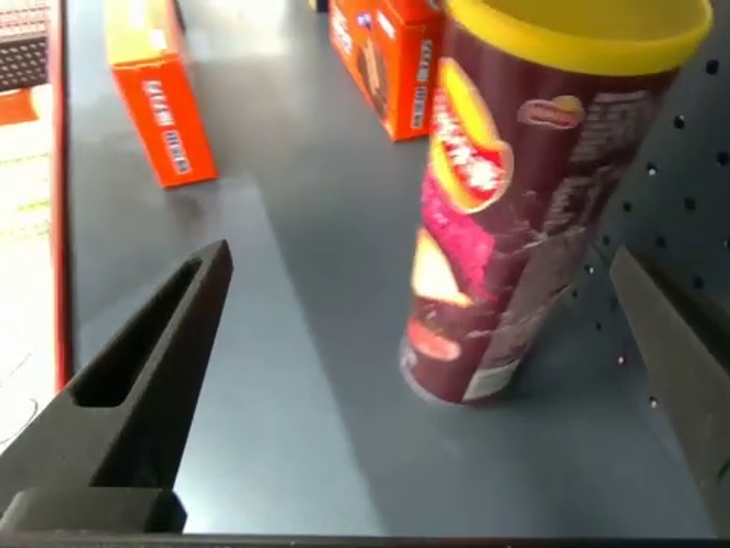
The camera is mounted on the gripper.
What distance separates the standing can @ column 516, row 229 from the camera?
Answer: It's roughly 15.5 centimetres from the lens.
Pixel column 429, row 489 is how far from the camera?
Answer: Around 25.1 centimetres.
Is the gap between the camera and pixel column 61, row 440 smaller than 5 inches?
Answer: yes
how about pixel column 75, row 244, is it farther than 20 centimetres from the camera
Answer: yes
